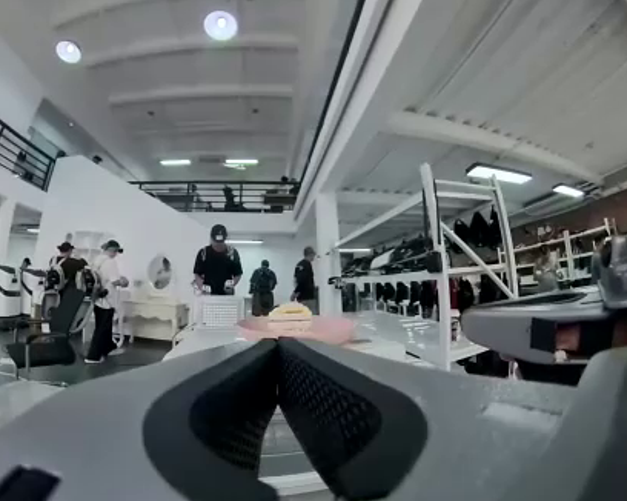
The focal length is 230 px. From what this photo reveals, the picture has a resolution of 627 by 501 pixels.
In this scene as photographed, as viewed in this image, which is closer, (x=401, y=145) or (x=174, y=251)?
(x=401, y=145)

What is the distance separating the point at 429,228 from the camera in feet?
3.90

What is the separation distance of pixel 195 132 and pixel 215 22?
410.8 centimetres

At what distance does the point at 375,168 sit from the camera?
120.54 inches

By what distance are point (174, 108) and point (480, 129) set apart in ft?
21.92

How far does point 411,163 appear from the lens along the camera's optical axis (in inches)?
117.12

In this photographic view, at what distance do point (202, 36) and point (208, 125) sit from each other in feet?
8.78

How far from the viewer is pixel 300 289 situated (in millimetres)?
3694

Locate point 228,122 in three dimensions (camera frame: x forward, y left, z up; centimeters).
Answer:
(579.4, 242.5, 373.4)

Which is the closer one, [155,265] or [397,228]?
[397,228]

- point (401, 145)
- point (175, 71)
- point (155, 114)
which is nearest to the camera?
point (401, 145)

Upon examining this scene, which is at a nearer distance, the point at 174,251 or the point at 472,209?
the point at 472,209

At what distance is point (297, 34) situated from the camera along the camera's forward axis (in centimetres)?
377.5

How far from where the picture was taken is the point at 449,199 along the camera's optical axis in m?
1.32

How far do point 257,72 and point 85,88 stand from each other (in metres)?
4.42

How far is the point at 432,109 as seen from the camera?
1934 mm

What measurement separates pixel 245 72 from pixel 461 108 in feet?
16.46

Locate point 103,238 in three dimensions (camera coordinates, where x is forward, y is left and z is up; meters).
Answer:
(3.054, 3.595, 0.100)

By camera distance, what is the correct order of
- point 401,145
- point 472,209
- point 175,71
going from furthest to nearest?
point 175,71 → point 401,145 → point 472,209

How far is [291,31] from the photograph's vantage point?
3684 mm

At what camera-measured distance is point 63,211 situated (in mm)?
2855

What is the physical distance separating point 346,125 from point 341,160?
0.43m

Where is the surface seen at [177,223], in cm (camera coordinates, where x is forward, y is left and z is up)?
(366.4, 240.8, 44.0)
